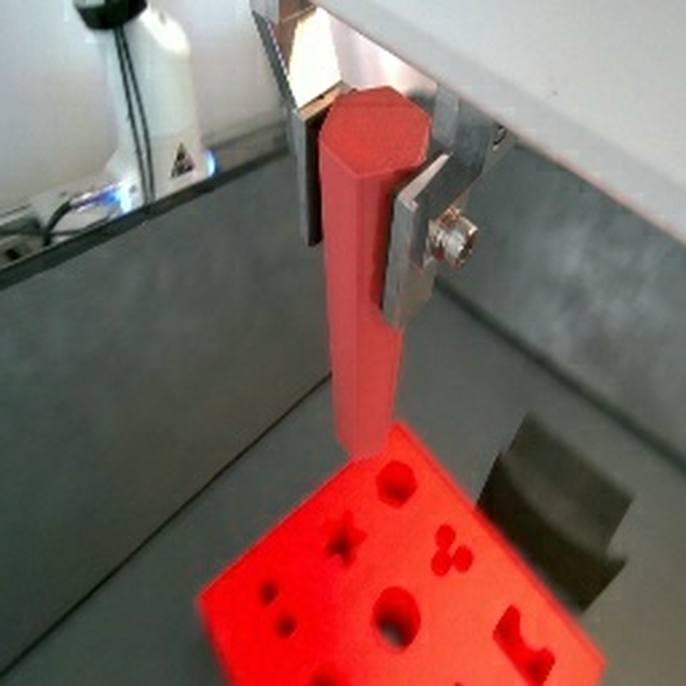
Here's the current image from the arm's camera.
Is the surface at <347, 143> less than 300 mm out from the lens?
yes
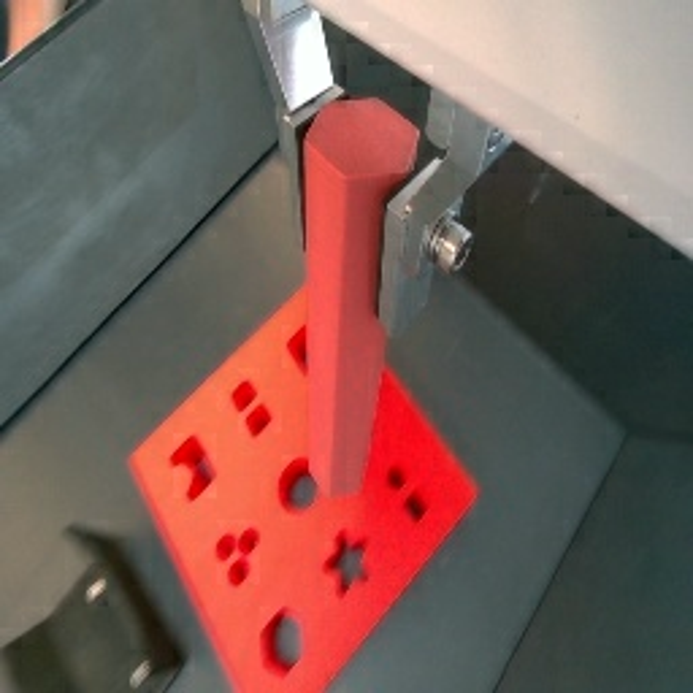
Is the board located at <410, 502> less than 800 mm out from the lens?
yes
